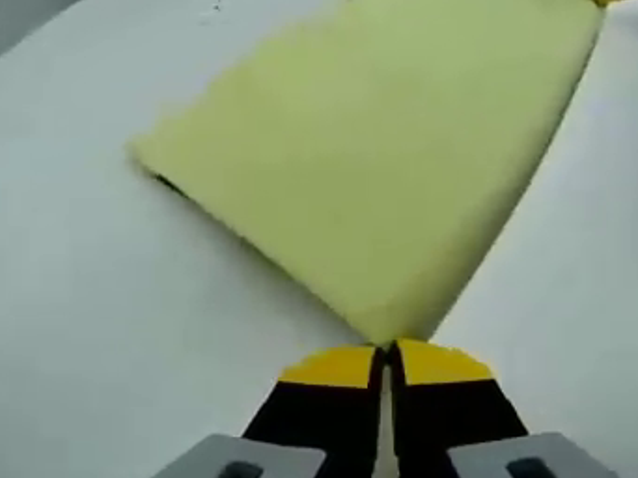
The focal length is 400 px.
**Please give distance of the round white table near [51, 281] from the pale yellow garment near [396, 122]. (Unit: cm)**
22.3cm.

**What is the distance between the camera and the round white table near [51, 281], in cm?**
19.7cm.

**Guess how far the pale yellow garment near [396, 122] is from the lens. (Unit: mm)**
203mm.

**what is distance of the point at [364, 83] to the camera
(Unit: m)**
0.228m.

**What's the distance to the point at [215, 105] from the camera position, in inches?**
9.7in.

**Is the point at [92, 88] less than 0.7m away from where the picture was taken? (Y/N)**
Y.

